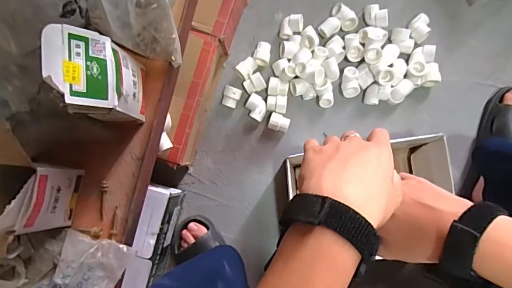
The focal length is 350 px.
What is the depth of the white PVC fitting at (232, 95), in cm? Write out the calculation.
Opposite edges: (234, 87), (227, 107)
Physical size ~ 4.4 cm
Apparent size = sqrt((234 - 227)**2 + (107 - 87)**2) = 21 px
Depth = focal length * physical size / apparent size = 350 * 4.4 / 21 = 73.3 cm
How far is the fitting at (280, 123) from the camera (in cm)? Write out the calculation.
Opposite edges: (268, 119), (289, 126)
Physical size ~ 4.5 cm
Apparent size = sqrt((289 - 268)**2 + (126 - 119)**2) = 22 px
Depth = focal length * physical size / apparent size = 350 * 4.5 / 22 = 71.6 cm
